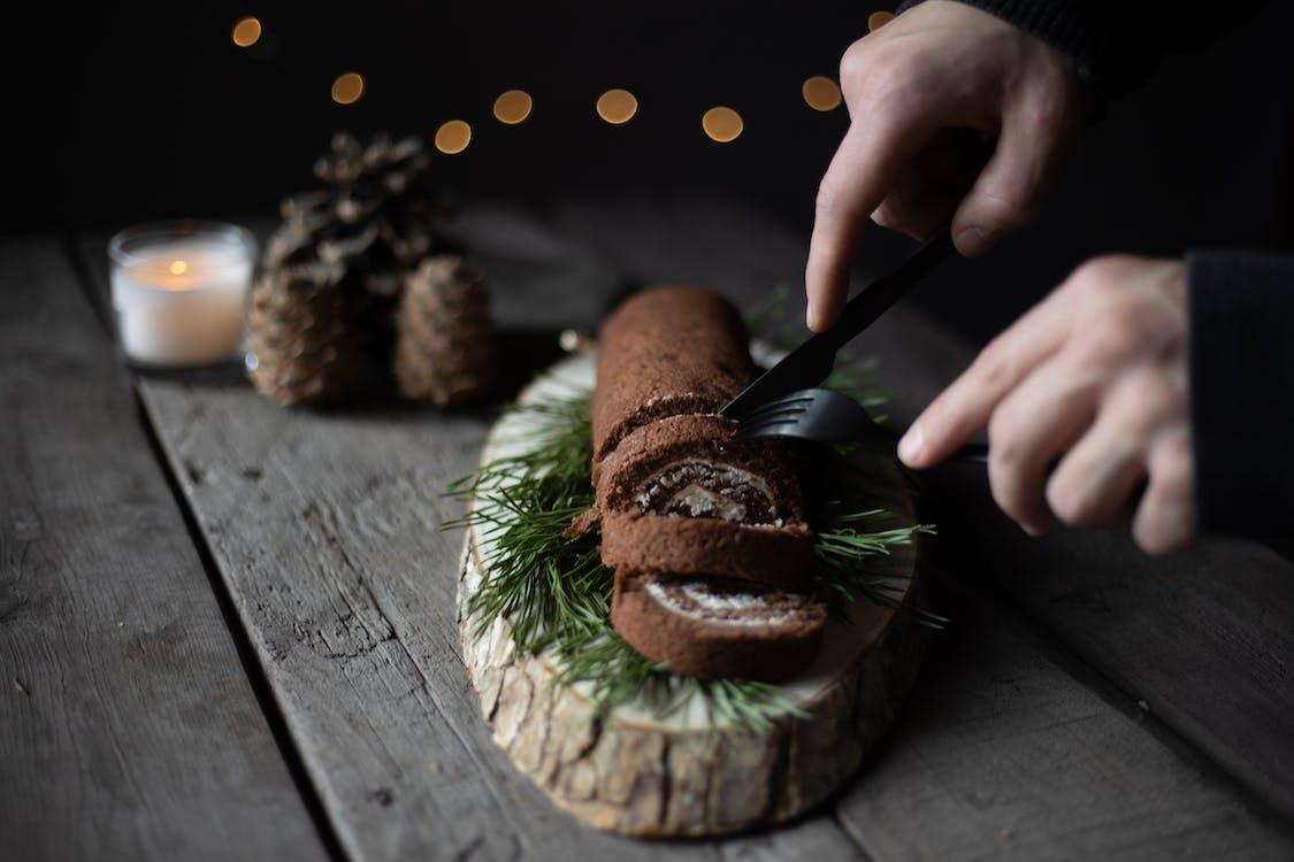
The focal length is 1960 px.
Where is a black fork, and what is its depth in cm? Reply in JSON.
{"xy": [827, 423], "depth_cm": 77.6}
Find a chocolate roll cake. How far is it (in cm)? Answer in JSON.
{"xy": [697, 497], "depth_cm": 80.5}
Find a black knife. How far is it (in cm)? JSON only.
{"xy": [844, 331], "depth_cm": 83.1}
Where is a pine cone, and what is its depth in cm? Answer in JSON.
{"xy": [444, 335], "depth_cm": 102.6}
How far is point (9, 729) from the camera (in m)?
0.764
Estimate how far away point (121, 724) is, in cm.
76.7
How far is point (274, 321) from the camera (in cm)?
101.6
